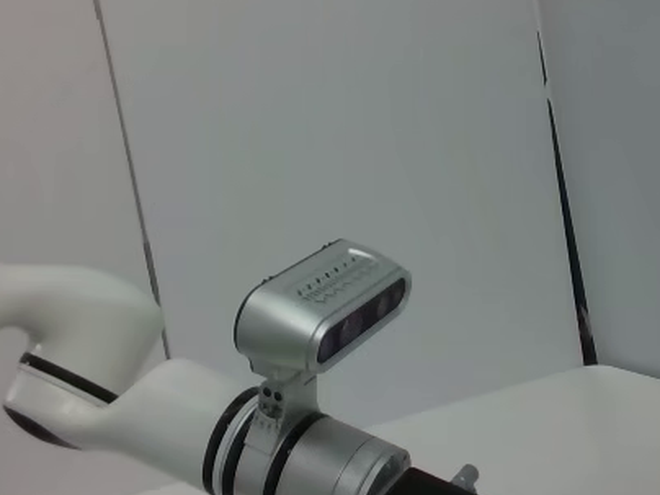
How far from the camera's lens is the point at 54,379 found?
536 millimetres

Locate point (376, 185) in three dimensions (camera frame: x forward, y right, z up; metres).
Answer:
(0.909, 0.043, 0.057)

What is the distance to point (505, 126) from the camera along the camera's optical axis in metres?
0.95

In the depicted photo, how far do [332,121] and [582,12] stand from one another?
0.25 meters

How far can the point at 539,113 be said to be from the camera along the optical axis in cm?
95.9

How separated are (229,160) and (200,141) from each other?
3.0 centimetres

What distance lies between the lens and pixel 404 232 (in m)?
0.92

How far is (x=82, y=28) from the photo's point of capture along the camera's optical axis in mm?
817

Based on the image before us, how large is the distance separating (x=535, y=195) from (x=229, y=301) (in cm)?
31.8

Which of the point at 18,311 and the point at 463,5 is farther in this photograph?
the point at 463,5

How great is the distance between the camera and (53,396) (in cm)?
53.3

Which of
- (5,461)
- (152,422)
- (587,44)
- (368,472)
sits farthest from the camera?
(587,44)

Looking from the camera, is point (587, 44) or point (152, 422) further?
point (587, 44)

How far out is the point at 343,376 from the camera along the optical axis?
2.994 ft

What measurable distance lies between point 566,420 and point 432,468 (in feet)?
0.44

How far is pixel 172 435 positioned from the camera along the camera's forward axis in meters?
0.50

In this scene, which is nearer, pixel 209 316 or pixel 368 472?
pixel 368 472

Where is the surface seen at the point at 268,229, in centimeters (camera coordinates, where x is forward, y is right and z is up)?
(87.9, -5.4, 1.6)

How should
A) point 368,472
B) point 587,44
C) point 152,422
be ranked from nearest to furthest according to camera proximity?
point 368,472 → point 152,422 → point 587,44

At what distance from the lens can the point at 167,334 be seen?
0.86 m

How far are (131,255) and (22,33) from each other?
19.6 cm

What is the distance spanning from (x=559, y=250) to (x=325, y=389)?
0.27m

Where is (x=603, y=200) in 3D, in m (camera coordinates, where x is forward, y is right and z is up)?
(0.937, 0.264, 0.046)
